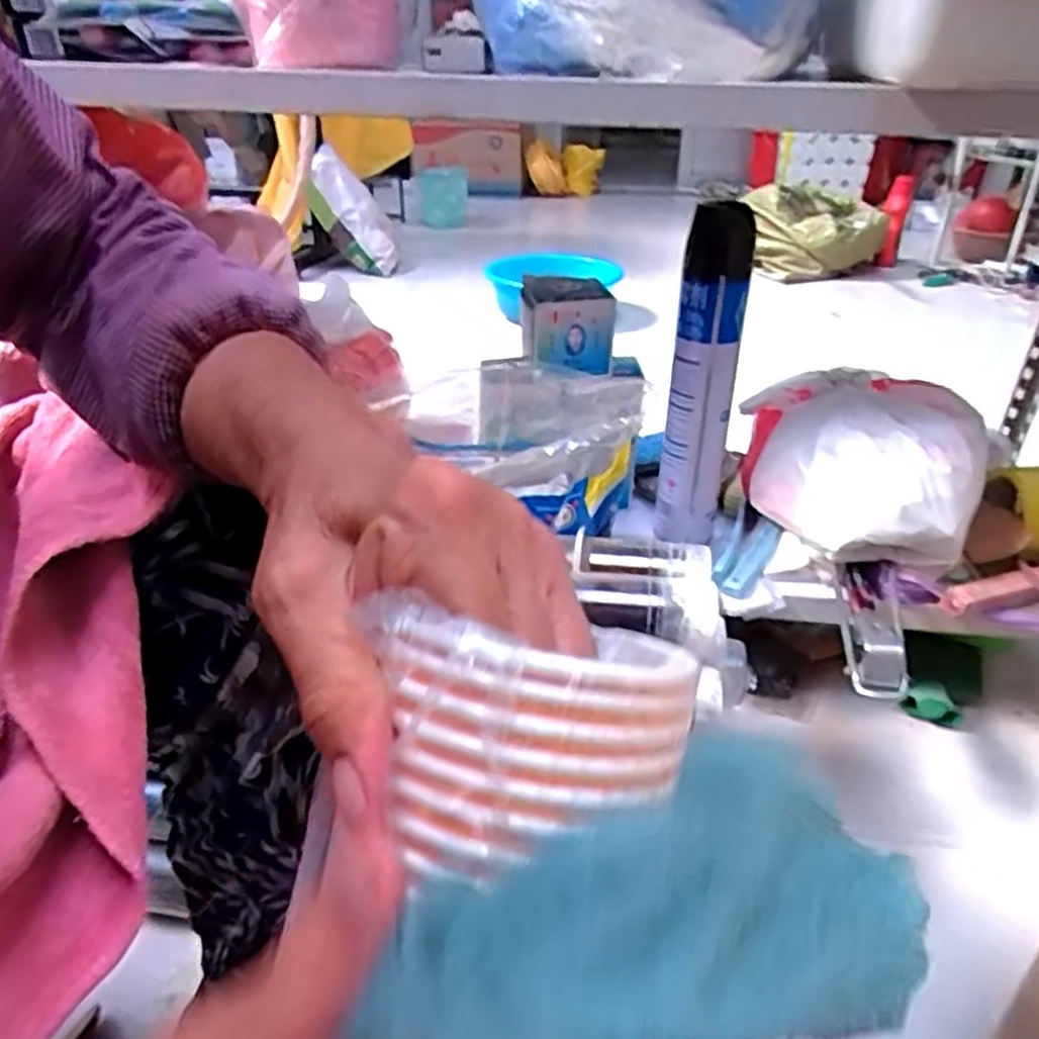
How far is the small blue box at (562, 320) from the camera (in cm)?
77.9
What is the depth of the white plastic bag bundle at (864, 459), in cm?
76.0
